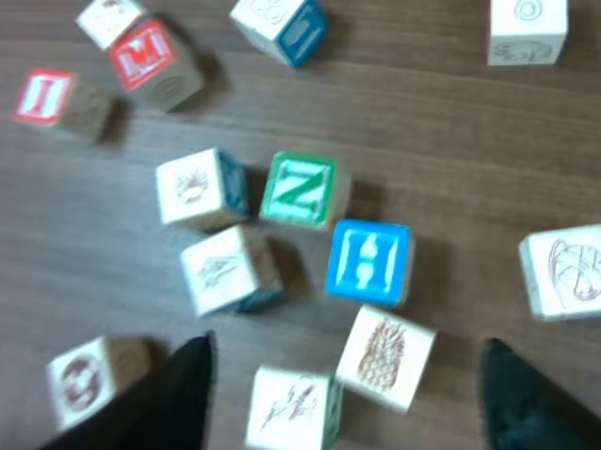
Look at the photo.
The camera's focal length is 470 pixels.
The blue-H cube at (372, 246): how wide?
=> 3.2 centimetres
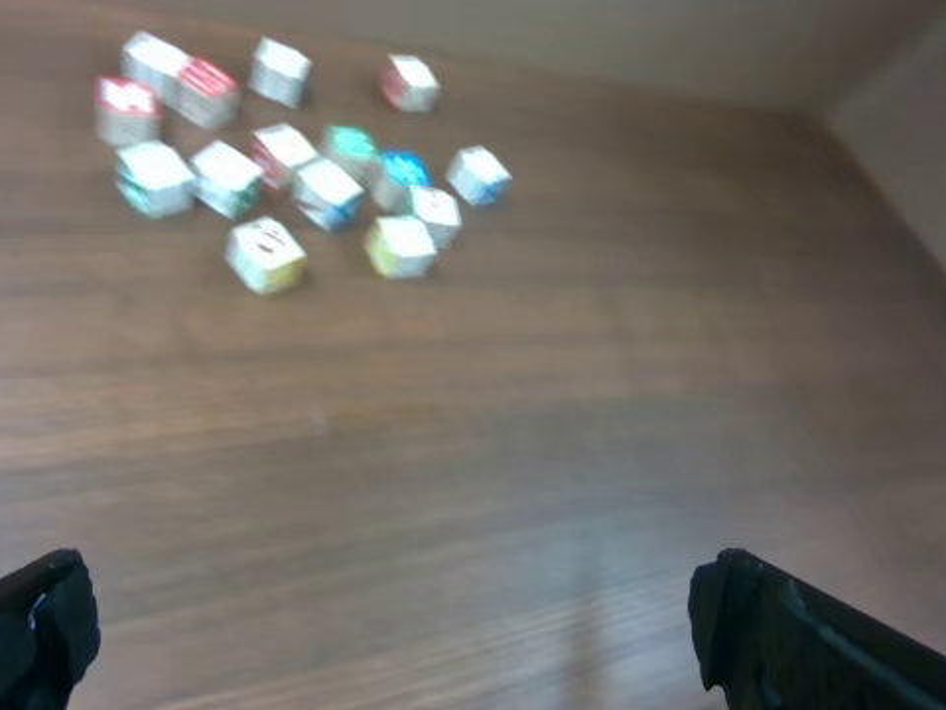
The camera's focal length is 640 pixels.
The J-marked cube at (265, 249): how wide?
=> 5.1 centimetres
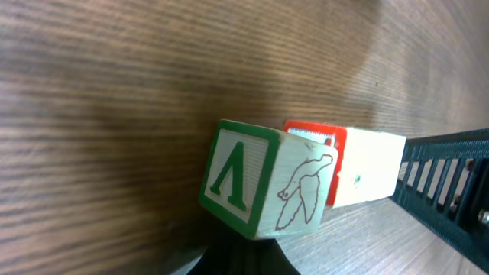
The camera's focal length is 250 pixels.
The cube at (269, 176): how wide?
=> 3.9 centimetres
